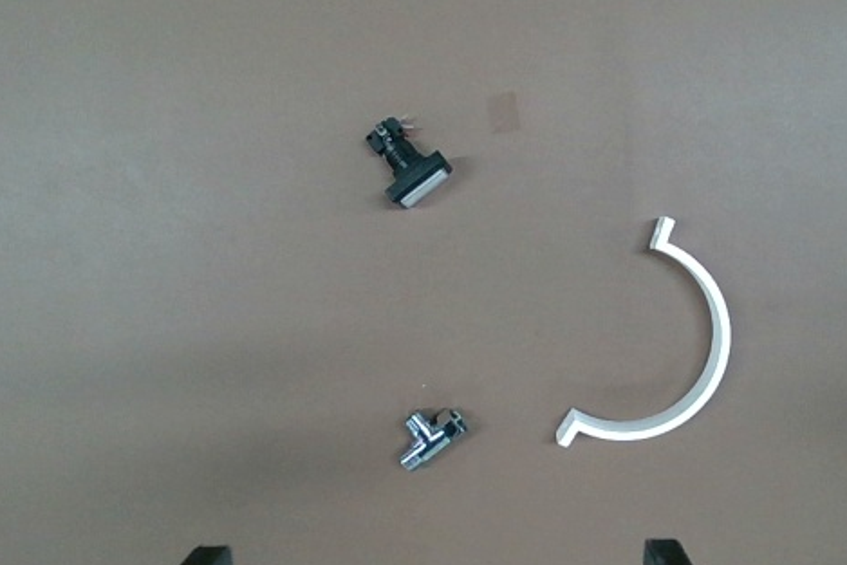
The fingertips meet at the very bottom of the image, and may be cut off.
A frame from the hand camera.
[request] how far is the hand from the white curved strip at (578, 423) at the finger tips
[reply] 0.395 meters
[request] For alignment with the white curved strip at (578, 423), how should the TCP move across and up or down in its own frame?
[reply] right 0.082 meters, down 0.072 meters
